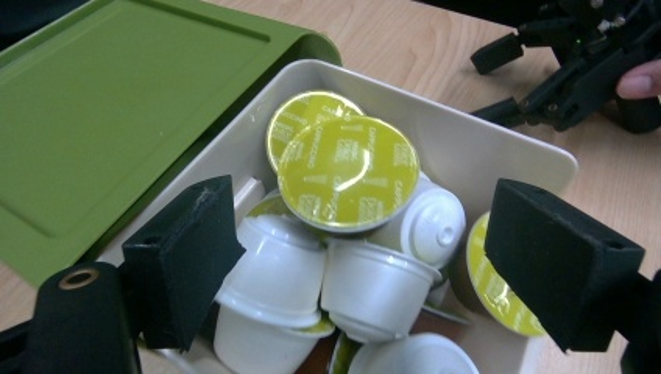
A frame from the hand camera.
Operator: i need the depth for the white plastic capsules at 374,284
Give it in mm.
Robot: 126 mm
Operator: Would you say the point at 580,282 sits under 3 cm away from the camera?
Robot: No
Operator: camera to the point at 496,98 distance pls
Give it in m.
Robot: 0.309 m
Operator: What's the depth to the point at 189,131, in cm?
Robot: 12.4 cm
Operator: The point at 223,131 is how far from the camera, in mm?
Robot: 140 mm
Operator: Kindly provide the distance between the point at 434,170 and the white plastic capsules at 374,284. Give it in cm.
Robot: 7.4 cm
